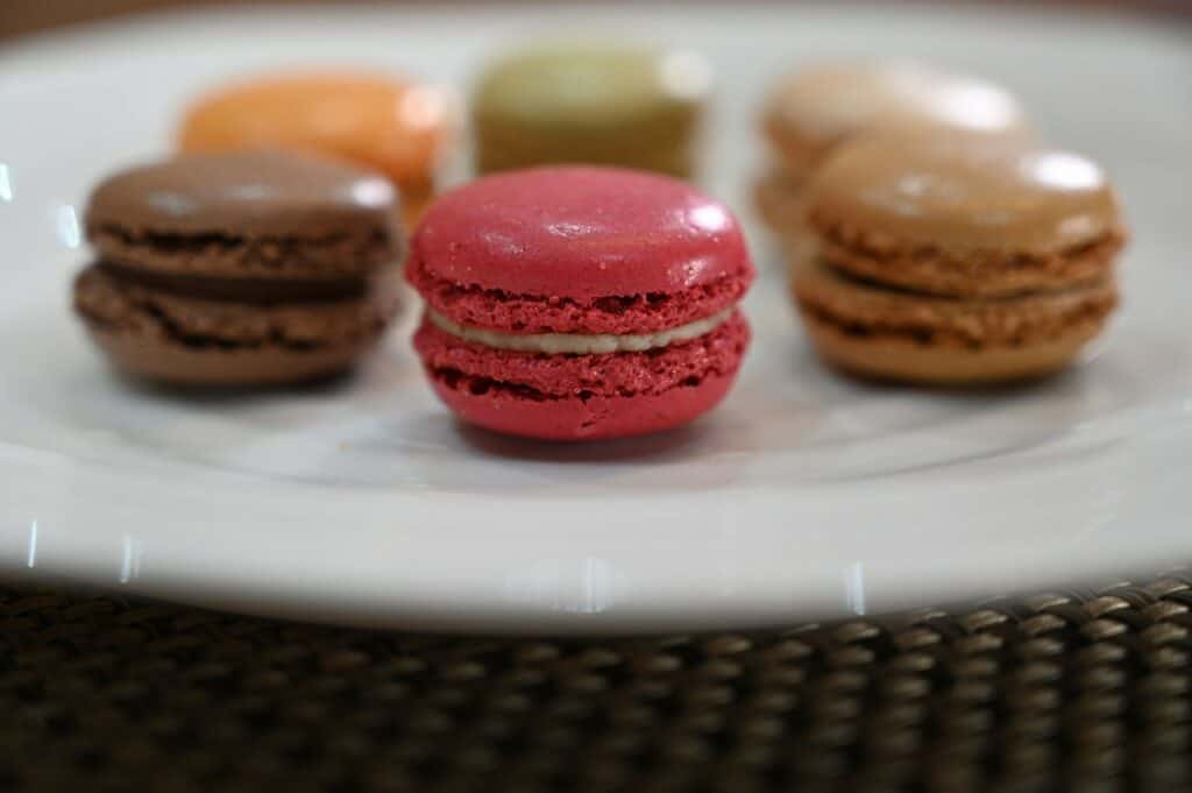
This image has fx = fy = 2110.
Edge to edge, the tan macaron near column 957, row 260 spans 1.8 inches.
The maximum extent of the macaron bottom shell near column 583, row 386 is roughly 1.5 inches.
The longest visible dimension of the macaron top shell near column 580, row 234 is 1.7 inches.
